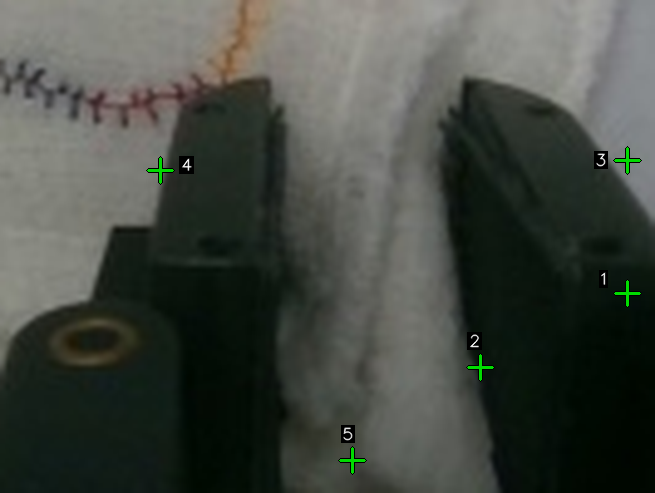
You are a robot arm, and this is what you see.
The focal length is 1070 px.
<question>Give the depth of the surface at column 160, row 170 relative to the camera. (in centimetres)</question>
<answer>9.0 cm</answer>
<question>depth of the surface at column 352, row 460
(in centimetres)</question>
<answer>8.6 cm</answer>
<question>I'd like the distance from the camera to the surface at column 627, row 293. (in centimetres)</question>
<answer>7.3 cm</answer>
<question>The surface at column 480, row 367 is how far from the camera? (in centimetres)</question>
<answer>8.7 cm</answer>
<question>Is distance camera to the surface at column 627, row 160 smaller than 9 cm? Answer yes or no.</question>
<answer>no</answer>
